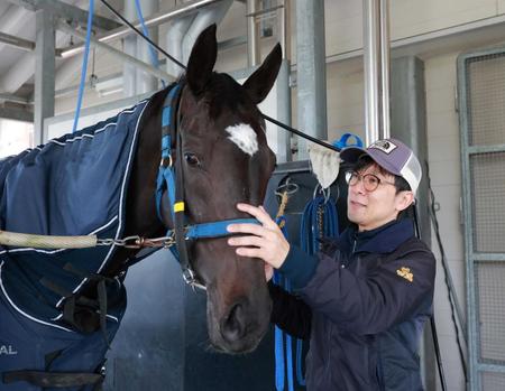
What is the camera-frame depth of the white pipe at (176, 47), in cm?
305.3
